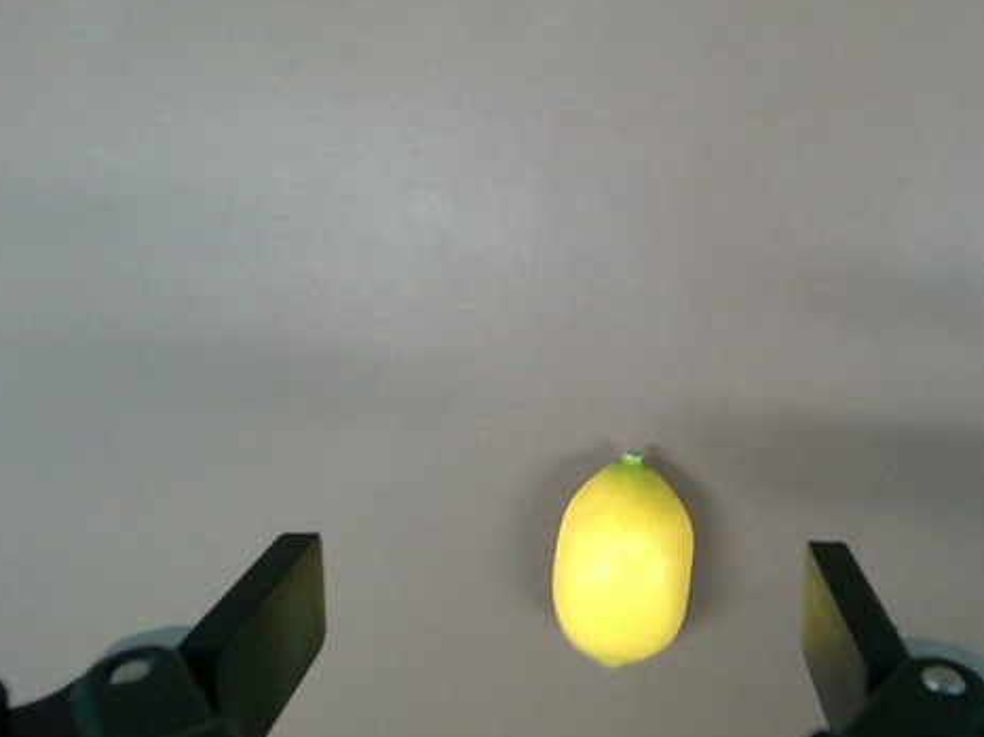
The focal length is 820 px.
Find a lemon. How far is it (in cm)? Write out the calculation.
Position in the image: (623, 562)
Edge pixels: (612, 667), (635, 455)
Size in the image = sqrt((635 - 612)^2 + (667 - 455)^2) = 213 px
Physical size ≈ 9.2 cm
Depth = focal length * physical size / size in the image = 820 * 9.2 / 213 = 35.4 cm
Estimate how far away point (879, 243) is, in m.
0.388
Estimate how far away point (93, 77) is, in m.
0.419
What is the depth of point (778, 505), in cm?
39.6
